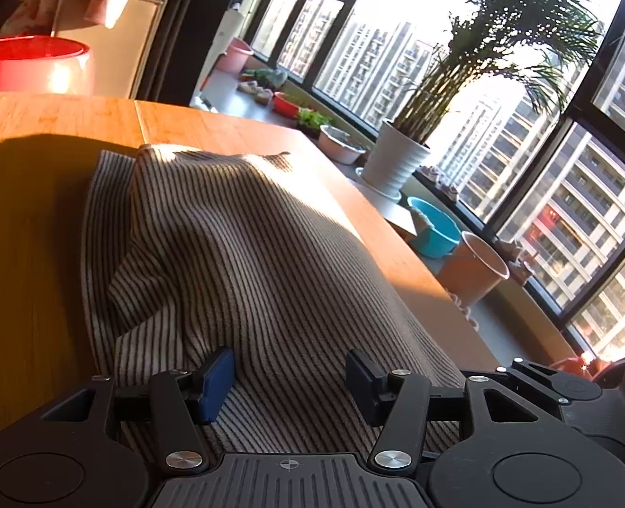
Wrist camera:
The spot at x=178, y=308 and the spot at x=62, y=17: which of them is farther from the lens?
That's the spot at x=62, y=17.
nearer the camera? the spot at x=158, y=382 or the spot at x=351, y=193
The spot at x=158, y=382 is in front.
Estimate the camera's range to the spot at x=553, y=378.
Maybe 7.9 in.
